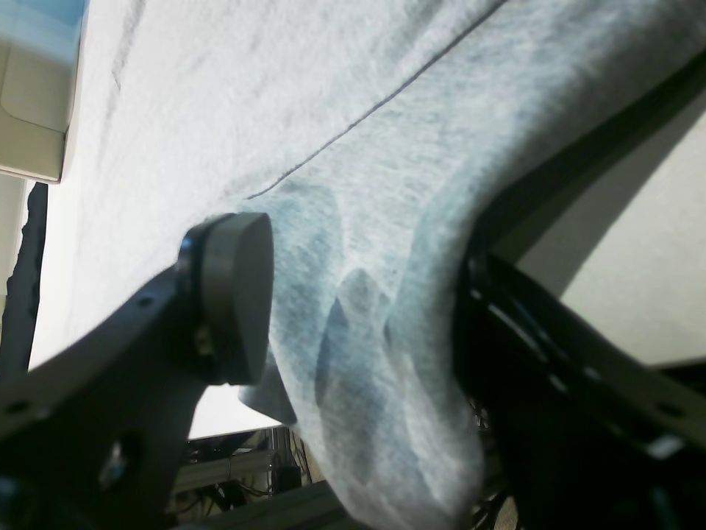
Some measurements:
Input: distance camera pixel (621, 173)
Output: 81 mm
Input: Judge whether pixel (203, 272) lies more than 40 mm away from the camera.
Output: Yes
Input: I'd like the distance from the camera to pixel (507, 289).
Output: 75 mm
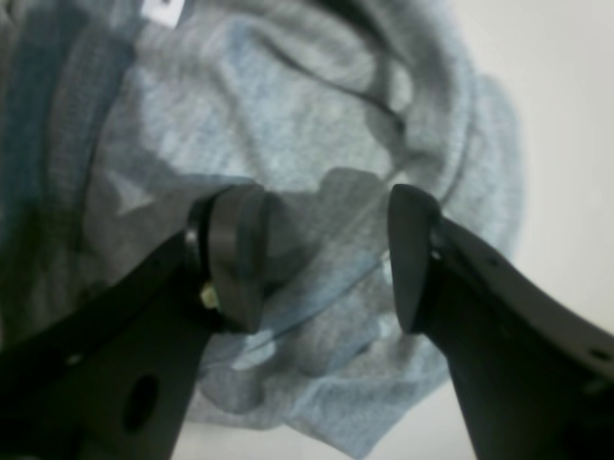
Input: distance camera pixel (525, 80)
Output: 163 mm
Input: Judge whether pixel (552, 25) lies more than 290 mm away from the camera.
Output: No
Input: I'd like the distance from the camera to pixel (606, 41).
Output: 165 mm
